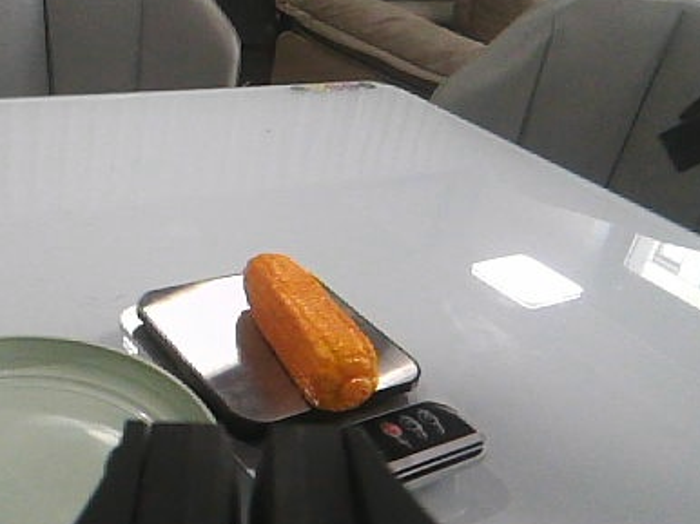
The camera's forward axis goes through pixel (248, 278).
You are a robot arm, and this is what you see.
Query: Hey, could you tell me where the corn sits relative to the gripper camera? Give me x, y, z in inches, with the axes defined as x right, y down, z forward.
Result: (1.6, 1.5, 18.7)
